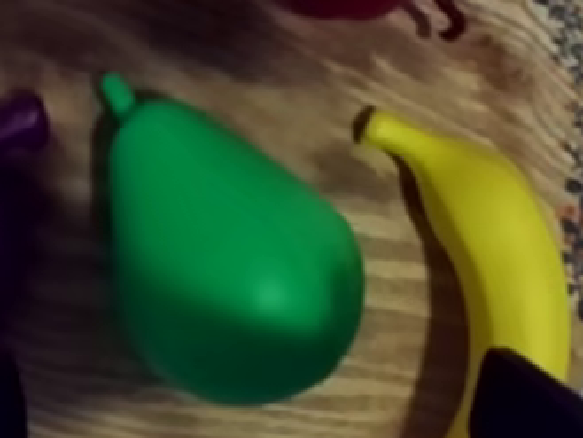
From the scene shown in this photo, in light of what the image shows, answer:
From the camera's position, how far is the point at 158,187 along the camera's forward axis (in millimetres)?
167

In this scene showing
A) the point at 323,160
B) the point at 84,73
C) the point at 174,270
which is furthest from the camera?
the point at 323,160

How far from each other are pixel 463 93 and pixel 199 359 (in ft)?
0.41

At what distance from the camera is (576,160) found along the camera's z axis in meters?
0.23

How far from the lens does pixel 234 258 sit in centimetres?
16.1

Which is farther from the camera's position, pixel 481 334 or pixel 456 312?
pixel 456 312

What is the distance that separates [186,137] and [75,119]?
0.05 metres

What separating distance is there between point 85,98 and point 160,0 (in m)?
0.04

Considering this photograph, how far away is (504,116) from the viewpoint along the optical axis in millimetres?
227

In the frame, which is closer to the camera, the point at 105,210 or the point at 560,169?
the point at 105,210

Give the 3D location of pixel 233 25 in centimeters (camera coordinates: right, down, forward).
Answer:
(-1.8, -6.0, 20.7)

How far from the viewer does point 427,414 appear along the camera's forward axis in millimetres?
241

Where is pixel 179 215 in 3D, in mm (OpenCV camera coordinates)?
(-27, -1, 164)

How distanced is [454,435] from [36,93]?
17.7 centimetres

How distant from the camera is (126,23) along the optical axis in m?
0.20

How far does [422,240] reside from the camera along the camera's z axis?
0.758 ft

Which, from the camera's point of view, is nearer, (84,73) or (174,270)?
(174,270)

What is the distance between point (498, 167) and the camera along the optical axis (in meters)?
0.21

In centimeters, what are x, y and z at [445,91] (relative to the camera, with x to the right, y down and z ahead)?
(5.2, -4.3, 22.3)

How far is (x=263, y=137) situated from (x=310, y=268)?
65 mm

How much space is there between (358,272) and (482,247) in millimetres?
50

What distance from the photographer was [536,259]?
201 millimetres

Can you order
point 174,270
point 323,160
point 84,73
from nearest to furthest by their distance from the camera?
point 174,270 < point 84,73 < point 323,160
